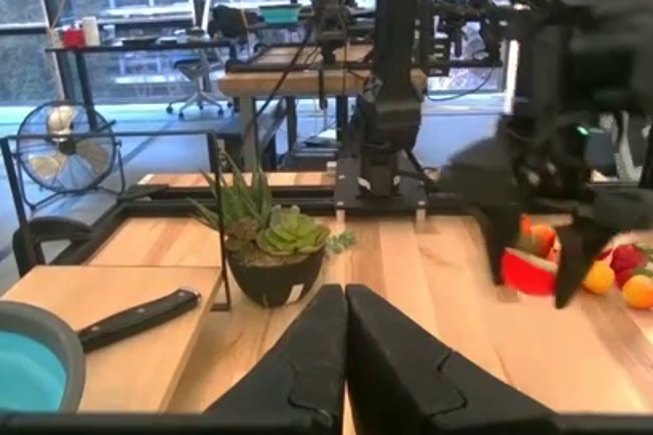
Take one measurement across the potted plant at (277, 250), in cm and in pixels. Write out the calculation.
True size: about 11.5 cm
Endpoints: (221, 210), (316, 278)
Size in pixels = sqrt((316 - 221)^2 + (278 - 210)^2) = 117 px
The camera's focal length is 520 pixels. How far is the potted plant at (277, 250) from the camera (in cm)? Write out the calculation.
Depth = focal length * true size / size in pixels = 520 * 11.5 / 117 = 51.1 cm
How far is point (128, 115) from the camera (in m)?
3.943
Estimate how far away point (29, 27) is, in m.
4.173
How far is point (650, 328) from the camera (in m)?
0.459
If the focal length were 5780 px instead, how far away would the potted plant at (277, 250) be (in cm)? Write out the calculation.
Depth = focal length * true size / size in pixels = 5780 * 11.5 / 117 = 568.1 cm
